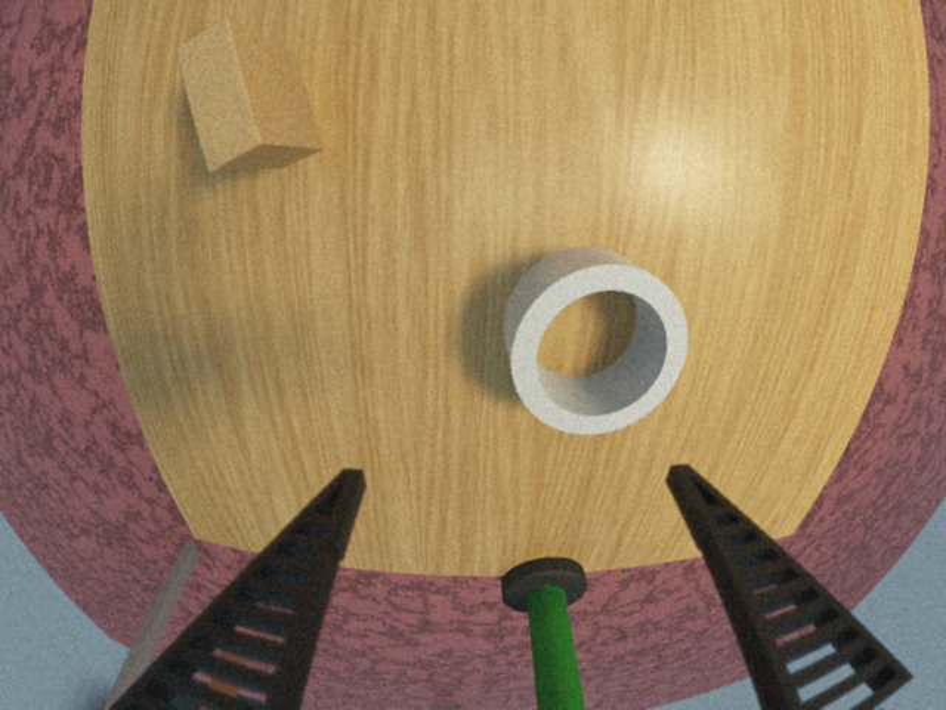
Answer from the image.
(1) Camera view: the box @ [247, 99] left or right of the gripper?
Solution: The box? left.
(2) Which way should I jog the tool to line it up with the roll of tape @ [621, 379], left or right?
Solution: Confirmed: right.
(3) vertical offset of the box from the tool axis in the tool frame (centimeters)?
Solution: Target offset 10.7 cm up.
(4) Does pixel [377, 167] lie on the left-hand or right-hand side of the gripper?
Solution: Pretty sure it's left.
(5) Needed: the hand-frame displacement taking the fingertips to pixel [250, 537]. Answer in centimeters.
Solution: Estimate: 25.0 cm left, 25.9 cm down and 15.8 cm forward.
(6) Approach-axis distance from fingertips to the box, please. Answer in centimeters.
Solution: Around 8.3 cm to go.
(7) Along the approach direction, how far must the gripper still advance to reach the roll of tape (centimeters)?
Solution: About 14.6 cm, forward only.
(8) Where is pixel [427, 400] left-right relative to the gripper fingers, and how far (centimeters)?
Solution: My estimate is 4.6 cm left.
